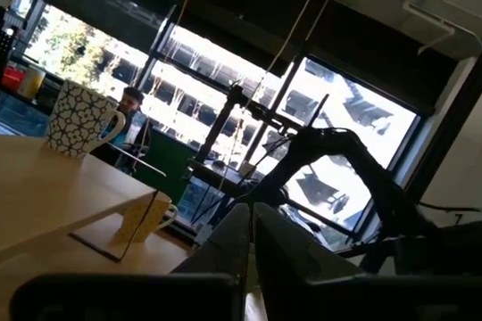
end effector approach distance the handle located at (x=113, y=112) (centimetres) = 34.2
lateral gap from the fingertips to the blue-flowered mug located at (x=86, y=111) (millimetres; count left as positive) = +215
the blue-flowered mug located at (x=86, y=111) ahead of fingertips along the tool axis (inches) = 13.1
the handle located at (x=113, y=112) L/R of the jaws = left
